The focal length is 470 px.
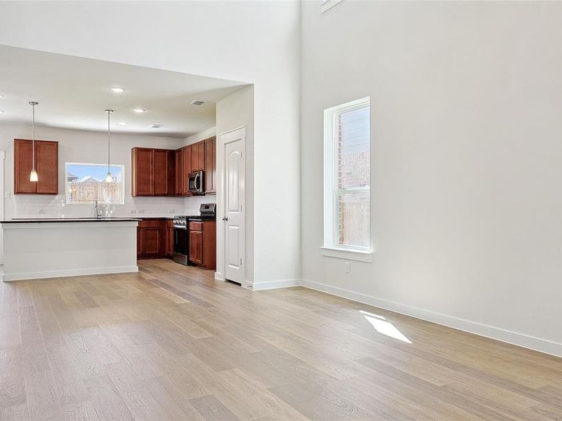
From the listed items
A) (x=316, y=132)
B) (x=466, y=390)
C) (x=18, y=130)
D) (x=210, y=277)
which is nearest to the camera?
(x=466, y=390)

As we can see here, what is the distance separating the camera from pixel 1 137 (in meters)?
8.80

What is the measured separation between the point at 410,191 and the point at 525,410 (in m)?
2.43

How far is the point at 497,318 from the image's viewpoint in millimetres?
3723

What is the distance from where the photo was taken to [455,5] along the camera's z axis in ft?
13.4

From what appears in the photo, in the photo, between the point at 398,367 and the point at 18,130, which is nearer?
the point at 398,367

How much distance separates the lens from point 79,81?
226 inches

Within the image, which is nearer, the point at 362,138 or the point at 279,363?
the point at 279,363

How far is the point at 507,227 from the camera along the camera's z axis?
3641 millimetres

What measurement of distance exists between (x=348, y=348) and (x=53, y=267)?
5278 millimetres

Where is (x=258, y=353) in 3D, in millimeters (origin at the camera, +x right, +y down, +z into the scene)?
(-163, 1019, 3347)

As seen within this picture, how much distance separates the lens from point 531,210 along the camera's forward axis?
11.4 feet

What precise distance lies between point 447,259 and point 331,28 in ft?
10.3

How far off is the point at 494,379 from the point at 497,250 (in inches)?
47.5

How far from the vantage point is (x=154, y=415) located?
2.34m

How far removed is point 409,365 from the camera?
3.08 metres

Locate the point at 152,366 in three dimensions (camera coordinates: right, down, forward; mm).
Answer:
(-841, 1020, 3061)

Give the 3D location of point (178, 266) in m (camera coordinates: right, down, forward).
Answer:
(-1.82, 1.01, 8.34)

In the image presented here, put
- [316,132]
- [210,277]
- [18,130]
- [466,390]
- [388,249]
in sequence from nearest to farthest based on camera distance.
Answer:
[466,390] < [388,249] < [316,132] < [210,277] < [18,130]

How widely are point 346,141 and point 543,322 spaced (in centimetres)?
289

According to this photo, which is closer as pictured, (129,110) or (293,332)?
(293,332)

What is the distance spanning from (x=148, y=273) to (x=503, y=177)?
18.3ft

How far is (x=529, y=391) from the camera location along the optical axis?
2.65 m
